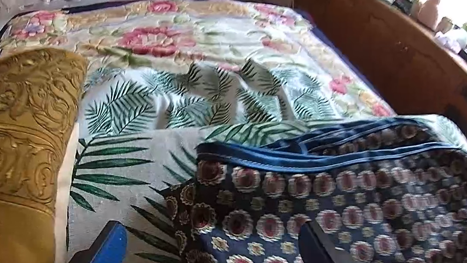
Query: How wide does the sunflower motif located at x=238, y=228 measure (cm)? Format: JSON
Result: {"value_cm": 1.6}
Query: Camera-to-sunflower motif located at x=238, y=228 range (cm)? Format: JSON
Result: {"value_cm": 13.5}
